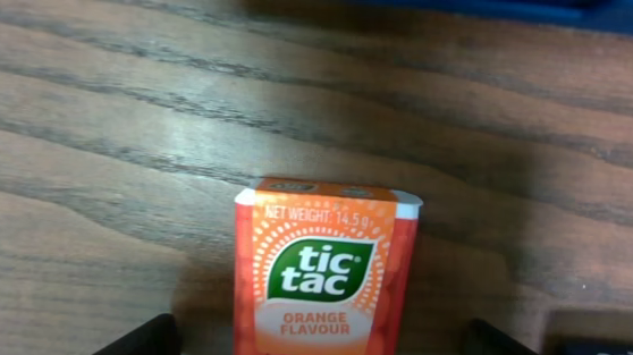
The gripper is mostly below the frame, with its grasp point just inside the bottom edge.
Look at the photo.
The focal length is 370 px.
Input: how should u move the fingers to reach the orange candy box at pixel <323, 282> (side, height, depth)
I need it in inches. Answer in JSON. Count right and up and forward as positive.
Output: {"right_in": 0.1, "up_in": 0.9, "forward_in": -0.2}
